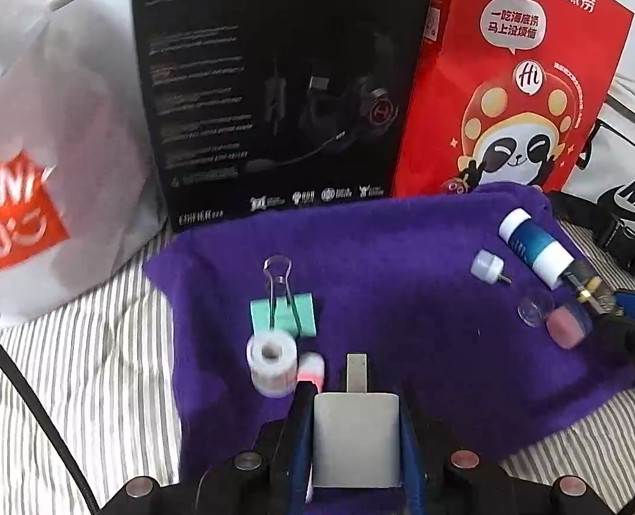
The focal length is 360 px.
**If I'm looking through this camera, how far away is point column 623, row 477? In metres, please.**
Approx. 0.153 metres.

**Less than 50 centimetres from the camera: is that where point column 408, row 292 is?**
Yes.

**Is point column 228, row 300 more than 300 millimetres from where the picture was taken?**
No.

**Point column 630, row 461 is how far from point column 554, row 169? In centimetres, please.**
Approx. 31.6 centimetres.

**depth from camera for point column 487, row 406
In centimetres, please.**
Approx. 20.0 centimetres.

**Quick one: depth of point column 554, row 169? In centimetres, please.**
Approx. 34.0 centimetres.

